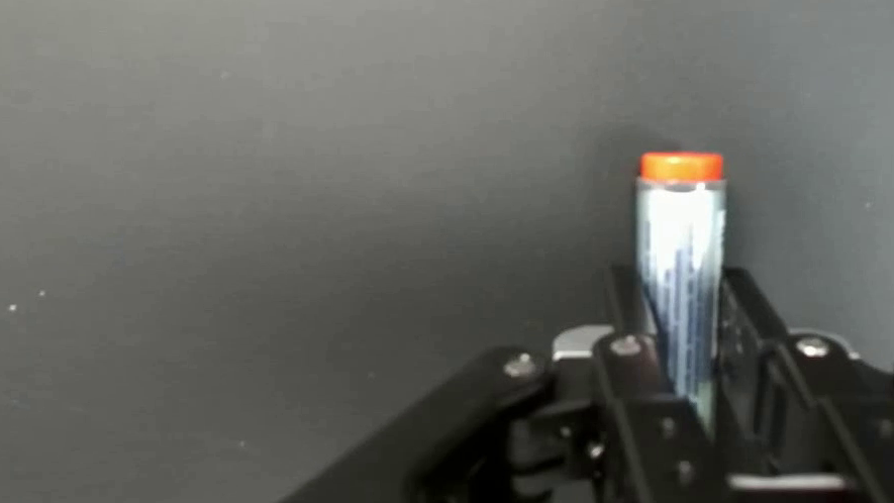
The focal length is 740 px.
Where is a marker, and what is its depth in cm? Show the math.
Location: (680, 182)
Endpoints: (644, 288), (718, 290)
Span in the image = √((718 − 644)² + (290 − 288)²) = 74 px
Physical span ≈ 1.6 cm
Distance = focal length × physical span / span in the image = 740 × 1.6 / 74 = 16.0 cm
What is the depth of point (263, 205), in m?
0.169
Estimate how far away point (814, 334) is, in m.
0.131
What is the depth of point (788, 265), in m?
0.175
